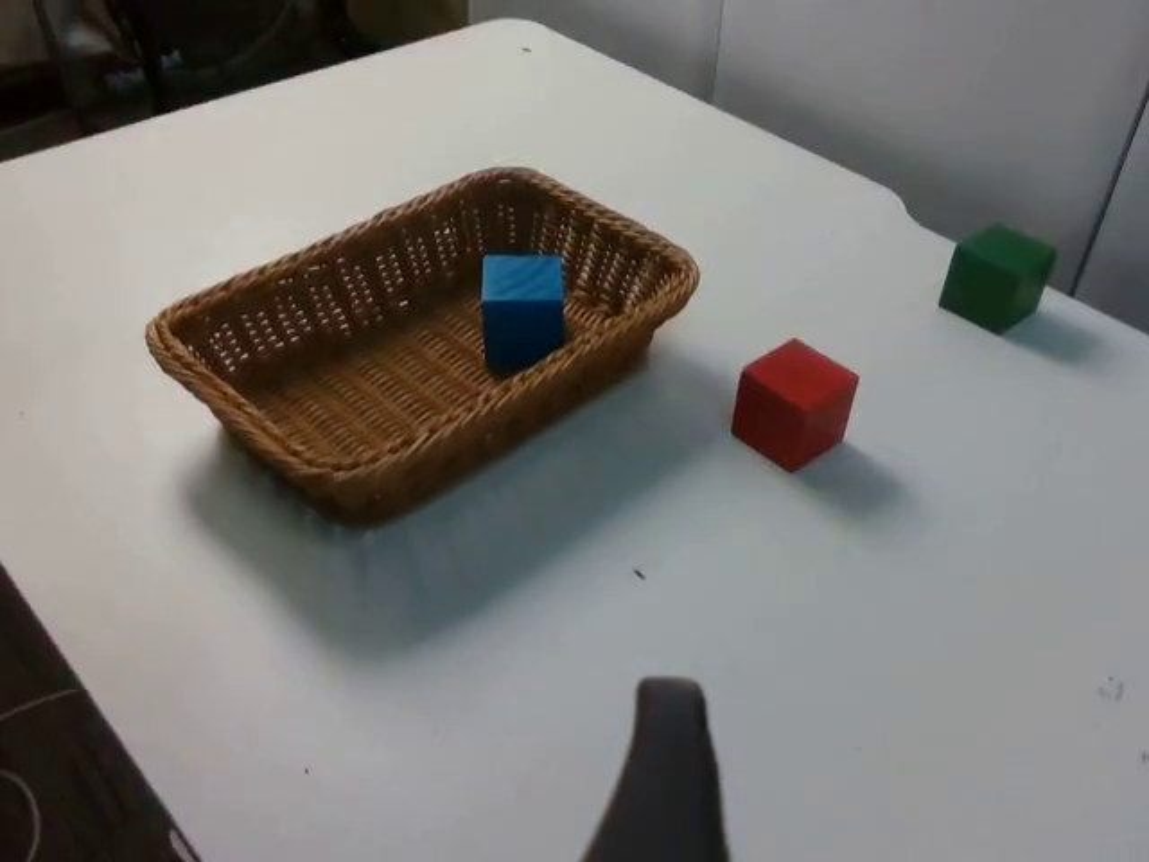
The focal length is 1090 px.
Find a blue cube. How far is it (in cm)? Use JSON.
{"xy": [525, 327], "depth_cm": 67.0}
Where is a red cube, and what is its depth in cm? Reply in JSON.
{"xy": [796, 394], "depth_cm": 62.0}
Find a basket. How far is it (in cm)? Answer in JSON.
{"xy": [336, 354], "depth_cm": 70.2}
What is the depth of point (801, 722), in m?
0.512
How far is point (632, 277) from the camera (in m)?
0.721
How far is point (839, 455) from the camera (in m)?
0.656
